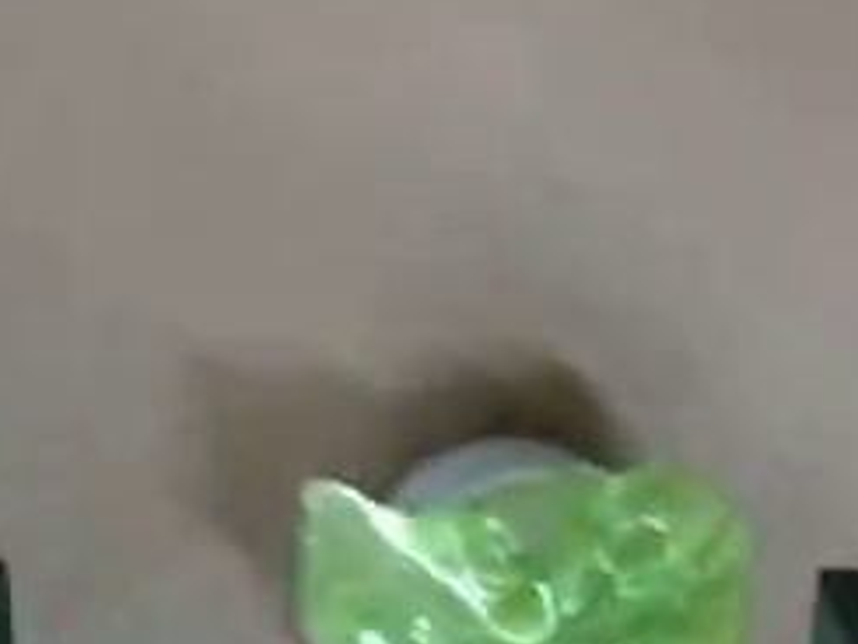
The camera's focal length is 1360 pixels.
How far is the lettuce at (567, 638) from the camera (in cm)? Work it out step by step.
Physical size ≈ 13.7 cm
Edge pixels: (306, 638), (747, 638)
Size in the image = 747 − 306 = 441 px
Distance from the camera = focal length × physical size / size in the image = 1360 × 13.7 / 441 = 42.2 cm
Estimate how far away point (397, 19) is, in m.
0.42
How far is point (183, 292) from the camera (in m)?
0.42
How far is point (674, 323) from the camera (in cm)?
47.7
